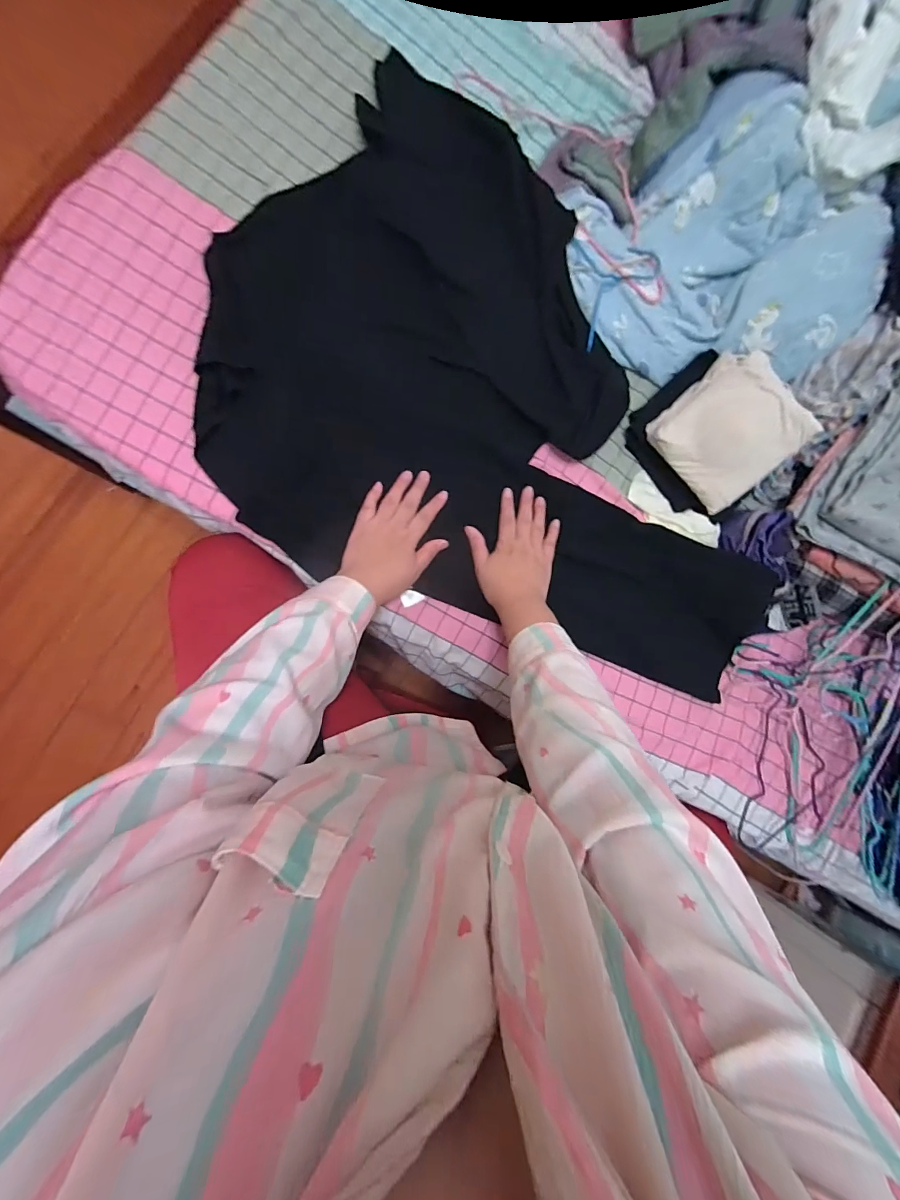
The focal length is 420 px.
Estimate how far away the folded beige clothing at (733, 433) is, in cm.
59.4
